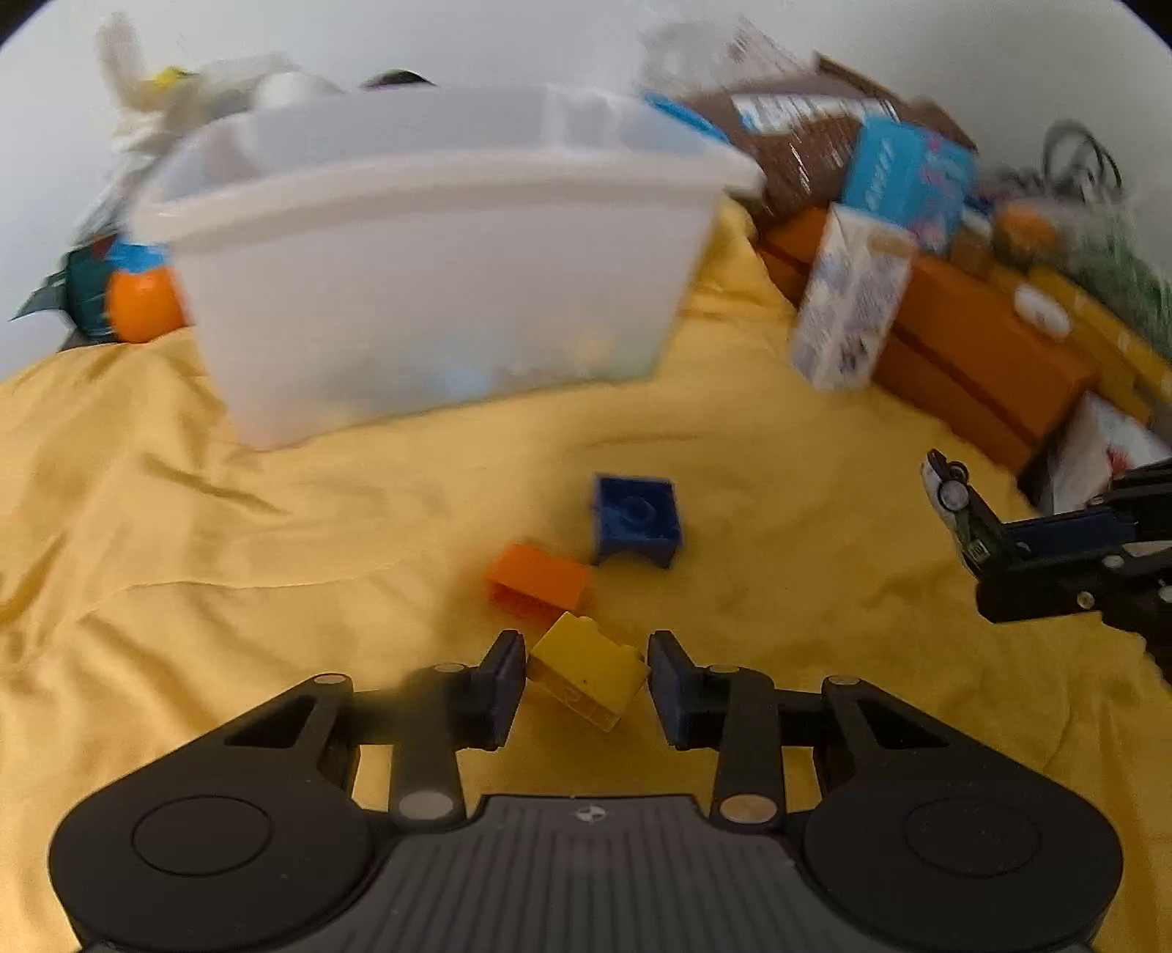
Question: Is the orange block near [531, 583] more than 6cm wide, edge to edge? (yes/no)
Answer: no

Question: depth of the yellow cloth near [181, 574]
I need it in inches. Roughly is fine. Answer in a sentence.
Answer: The yellow cloth near [181, 574] sits 7in from the camera.

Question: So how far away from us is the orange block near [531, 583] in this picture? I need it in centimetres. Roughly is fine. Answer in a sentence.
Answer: In camera coordinates, the orange block near [531, 583] has a depth of 18cm.

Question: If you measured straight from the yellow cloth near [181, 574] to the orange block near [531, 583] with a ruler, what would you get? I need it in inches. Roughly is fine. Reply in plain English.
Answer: Straight-line distance, the yellow cloth near [181, 574] to the orange block near [531, 583]: 6in.

